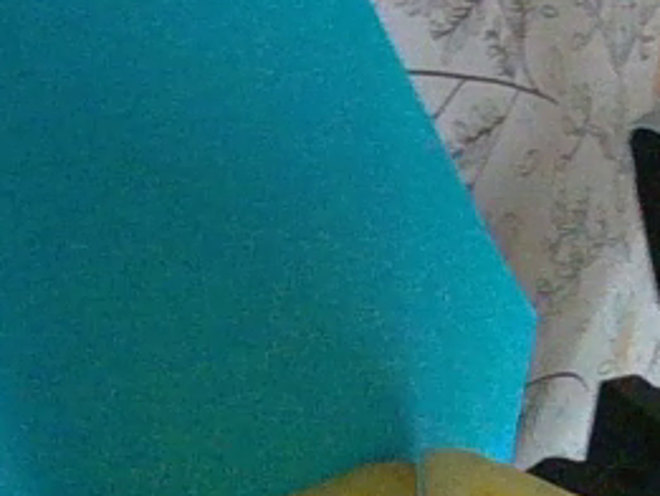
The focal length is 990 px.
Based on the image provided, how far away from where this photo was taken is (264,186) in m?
0.079

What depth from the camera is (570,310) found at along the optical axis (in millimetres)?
208

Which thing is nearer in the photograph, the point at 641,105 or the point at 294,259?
the point at 294,259

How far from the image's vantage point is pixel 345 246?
0.285 ft

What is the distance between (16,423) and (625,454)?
12.6 centimetres

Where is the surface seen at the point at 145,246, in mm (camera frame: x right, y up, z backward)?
(-13, 0, -72)

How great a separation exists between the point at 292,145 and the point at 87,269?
2.0 cm

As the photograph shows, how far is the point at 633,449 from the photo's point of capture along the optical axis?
17.0 cm

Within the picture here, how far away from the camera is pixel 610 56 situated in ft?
0.630

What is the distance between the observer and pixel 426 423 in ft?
0.324

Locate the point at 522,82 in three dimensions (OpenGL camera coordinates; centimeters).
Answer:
(3.2, 2.7, -15.9)

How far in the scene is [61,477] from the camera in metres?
0.074

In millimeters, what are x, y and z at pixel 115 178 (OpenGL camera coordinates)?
(-15, 5, -70)

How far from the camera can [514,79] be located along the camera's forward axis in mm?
156

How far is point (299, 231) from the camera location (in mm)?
82

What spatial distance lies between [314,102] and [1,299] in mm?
30

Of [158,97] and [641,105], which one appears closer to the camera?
[158,97]

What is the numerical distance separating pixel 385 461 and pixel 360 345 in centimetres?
1.1
